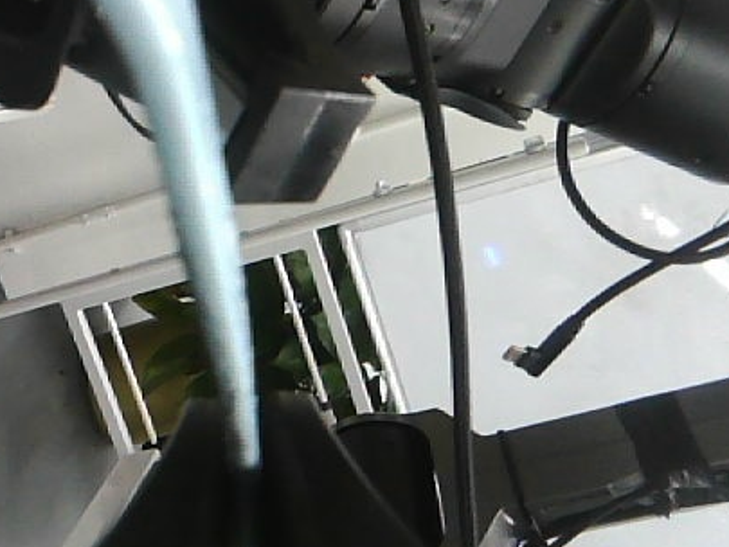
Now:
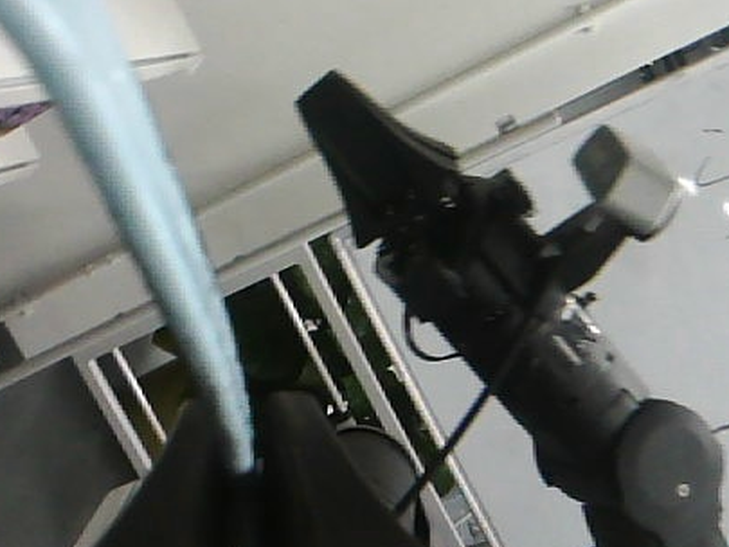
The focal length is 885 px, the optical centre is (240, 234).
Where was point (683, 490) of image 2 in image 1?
moved
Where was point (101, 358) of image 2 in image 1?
[89, 310]
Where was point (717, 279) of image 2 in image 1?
[712, 332]
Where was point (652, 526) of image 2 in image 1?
moved
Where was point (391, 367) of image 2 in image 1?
[375, 365]
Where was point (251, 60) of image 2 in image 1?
hidden
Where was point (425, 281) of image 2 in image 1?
moved
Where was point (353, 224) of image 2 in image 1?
moved
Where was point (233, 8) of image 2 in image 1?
out of view
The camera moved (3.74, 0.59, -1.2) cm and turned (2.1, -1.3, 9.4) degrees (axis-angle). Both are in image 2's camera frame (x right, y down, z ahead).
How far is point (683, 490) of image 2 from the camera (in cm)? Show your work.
Same point in image 1: it moved, so can't triangulate
Depth by eye ~ 39.9 cm
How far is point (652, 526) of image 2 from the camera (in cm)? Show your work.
Same point in image 1: it moved, so can't triangulate
Depth by eye ~ 39.7 cm
